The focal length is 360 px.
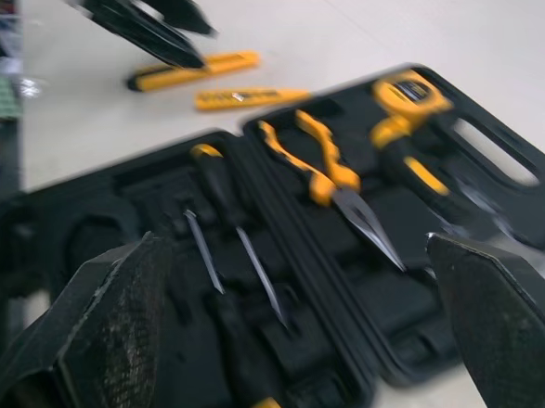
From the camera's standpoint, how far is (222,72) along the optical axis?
402mm

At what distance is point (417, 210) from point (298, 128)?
0.120 m

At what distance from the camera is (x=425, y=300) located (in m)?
0.214

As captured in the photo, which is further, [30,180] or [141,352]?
[30,180]

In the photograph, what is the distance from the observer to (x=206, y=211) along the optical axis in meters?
0.262

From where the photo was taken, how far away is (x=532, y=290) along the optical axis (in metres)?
0.063

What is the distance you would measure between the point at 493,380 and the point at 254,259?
0.174 m

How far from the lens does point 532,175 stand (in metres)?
0.269

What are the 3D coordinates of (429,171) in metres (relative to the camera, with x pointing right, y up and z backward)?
(0.113, 0.024, -0.260)

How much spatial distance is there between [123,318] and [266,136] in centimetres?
24.0

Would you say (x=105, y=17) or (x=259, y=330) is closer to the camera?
(x=259, y=330)

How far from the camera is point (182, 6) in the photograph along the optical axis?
14.67 inches

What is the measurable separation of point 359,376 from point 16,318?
0.660ft

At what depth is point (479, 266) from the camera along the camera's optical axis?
75 millimetres

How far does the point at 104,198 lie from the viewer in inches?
10.73

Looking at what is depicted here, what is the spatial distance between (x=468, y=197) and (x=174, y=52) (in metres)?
0.273

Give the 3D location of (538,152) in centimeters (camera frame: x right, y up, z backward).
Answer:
(20.2, 3.9, -27.3)

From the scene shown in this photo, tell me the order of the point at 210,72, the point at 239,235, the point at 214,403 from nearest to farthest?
the point at 214,403
the point at 239,235
the point at 210,72

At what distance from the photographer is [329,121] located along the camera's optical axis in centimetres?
30.6

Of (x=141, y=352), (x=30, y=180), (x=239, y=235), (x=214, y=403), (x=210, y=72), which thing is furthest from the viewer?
(x=210, y=72)

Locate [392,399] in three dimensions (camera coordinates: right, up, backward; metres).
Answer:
(0.066, -0.108, -0.196)

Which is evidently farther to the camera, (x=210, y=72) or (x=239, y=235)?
(x=210, y=72)

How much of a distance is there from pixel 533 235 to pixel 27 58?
1.836ft
